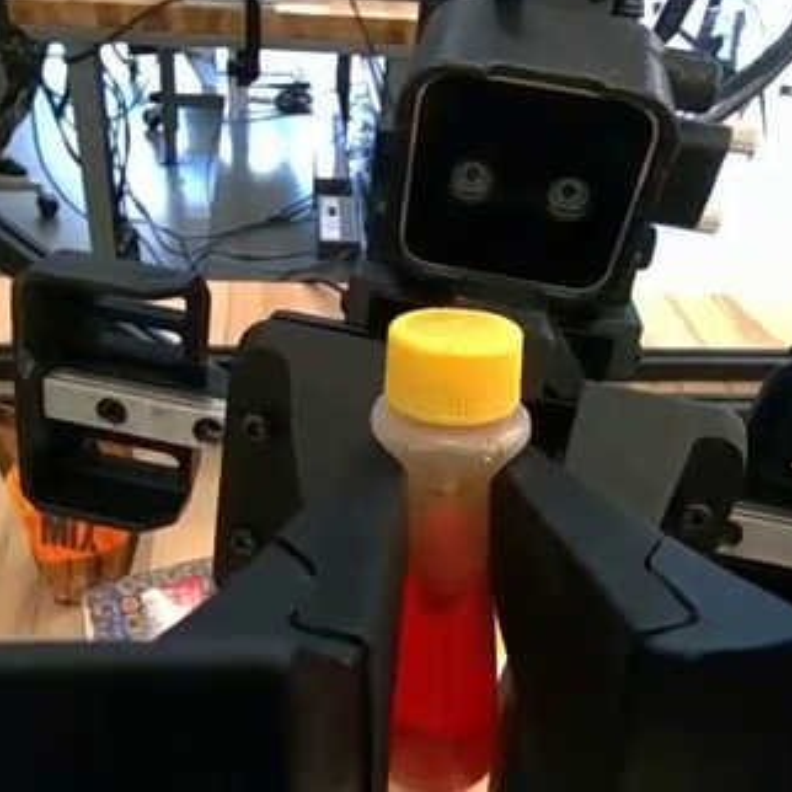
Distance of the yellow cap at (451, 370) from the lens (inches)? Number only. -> 3.6
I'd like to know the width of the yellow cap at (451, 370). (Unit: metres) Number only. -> 0.016
